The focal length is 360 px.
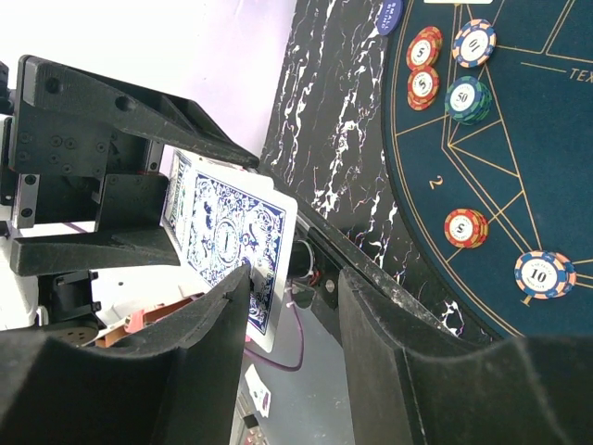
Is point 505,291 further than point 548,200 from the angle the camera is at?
Yes

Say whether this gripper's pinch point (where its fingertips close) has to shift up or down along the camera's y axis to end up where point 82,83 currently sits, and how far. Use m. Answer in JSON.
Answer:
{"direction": "up", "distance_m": 0.093}

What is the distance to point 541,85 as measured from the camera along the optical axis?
12.50 inches

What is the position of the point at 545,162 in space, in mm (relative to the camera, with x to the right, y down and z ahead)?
(219, -56, 316)

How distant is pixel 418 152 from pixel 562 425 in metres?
0.432

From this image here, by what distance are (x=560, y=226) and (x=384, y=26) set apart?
0.323 meters

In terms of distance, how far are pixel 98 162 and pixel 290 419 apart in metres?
0.652

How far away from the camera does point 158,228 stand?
265mm

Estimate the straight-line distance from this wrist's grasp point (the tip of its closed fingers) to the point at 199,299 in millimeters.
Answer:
52

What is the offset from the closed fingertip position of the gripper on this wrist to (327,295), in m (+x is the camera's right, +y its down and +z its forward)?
(0.051, 0.092, 0.442)

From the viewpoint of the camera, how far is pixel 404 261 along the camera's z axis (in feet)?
1.504

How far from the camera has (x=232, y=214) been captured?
6.47 inches

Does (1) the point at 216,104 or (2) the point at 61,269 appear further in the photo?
(1) the point at 216,104

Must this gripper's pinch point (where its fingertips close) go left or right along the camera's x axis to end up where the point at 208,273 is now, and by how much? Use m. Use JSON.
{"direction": "left", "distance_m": 0.044}

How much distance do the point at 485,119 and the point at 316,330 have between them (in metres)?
0.419

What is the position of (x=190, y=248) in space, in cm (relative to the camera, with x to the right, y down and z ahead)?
(-6.1, 1.3, 20.8)

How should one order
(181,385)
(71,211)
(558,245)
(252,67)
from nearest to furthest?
(181,385), (71,211), (558,245), (252,67)

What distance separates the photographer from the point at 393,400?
0.065 metres

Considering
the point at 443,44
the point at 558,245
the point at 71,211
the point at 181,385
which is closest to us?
the point at 181,385

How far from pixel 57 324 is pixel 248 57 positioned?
0.559 meters

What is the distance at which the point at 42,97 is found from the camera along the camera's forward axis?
0.177 metres

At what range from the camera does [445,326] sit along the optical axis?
419mm

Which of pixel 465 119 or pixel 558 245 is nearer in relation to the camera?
pixel 558 245

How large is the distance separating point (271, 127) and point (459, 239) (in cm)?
47.4

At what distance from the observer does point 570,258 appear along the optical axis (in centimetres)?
30.2

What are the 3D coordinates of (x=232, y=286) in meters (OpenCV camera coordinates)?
(-0.021, 0.019, 0.117)

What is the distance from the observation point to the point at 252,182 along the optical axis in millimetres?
149
